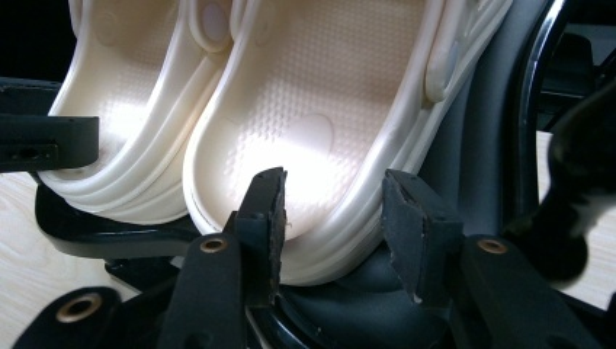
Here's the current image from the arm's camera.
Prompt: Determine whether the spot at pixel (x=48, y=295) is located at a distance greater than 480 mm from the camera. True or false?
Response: false

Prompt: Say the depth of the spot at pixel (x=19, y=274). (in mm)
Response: about 282 mm

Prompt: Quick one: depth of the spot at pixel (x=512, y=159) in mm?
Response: about 142 mm

